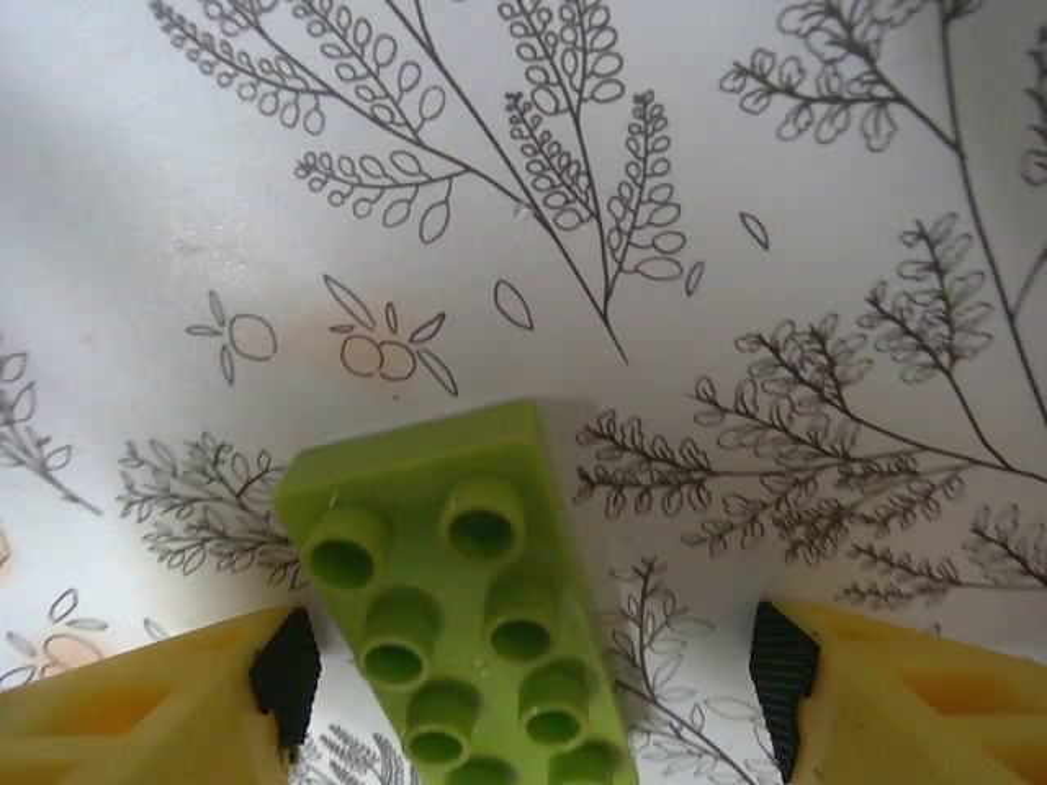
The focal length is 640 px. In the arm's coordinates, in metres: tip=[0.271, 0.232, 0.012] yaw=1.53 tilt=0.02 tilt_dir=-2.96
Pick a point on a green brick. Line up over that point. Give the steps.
Green brick: pixel (449, 605)
Going straight down, the gripper lands at: (536, 635)
Error right in the picture ≈ -0.011 m
Error up in the picture ≈ 0.014 m
Picture right, in the arm's axes = (cos(yaw), sin(yaw)) = (cos(1.53), sin(1.53)) = (0.041, 0.999)
Picture up, in the arm's axes = (-sin(yaw), cos(yaw)) = (-0.999, 0.041)
Move = error right × picture right + error up × picture up = -0.011 × (0.041, 0.999) + 0.014 × (-0.999, 0.041) = (-0.014, -0.010) m
Goal = tip + move = (0.271, 0.232) + (-0.014, -0.010) = (0.257, 0.222) m
Distance to move = √((-0.014)² + (-0.010)²) = 0.017 m
Already lined up (within 0.02 m)? 0.017 < 0.02, so yes
